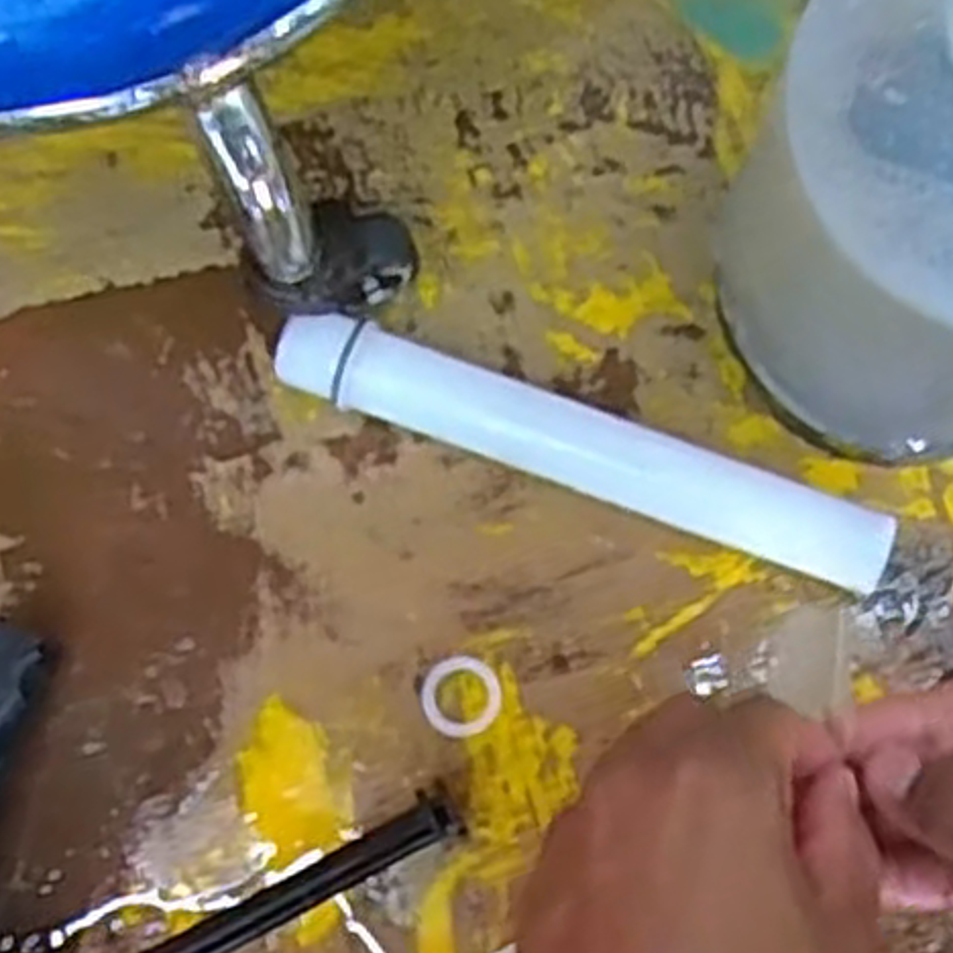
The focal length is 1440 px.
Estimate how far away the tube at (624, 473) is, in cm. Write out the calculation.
Edges: (279, 335), (888, 559)
Real size: about 22.0 cm
Size in the image = sqrt((888 - 279)^2 + (559 - 335)^2) = 649 px
Depth = focal length * real size / size in the image = 1440 * 22.0 / 649 = 48.8 cm
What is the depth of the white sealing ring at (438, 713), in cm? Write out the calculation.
Edges: (418, 695), (503, 695)
Real size: about 2.9 cm
Size in the image = 503 - 418 = 85 px
Depth = focal length * real size / size in the image = 1440 * 2.9 / 85 = 49.1 cm
